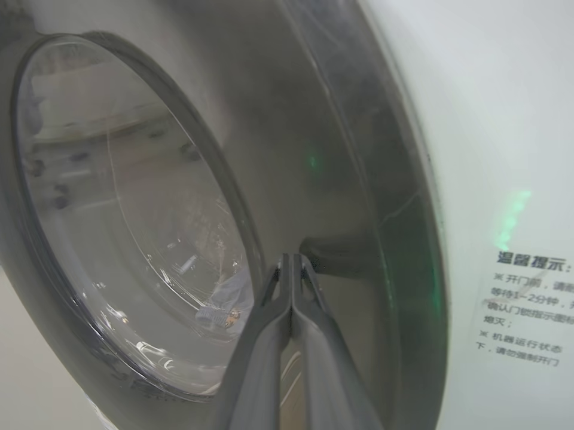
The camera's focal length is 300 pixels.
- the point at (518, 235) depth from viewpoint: 85 millimeters
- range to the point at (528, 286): 87 millimeters
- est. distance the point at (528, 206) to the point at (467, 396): 74 millimeters
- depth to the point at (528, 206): 81 millimeters
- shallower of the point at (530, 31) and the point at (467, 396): The point at (530, 31)
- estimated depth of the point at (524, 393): 98 millimeters
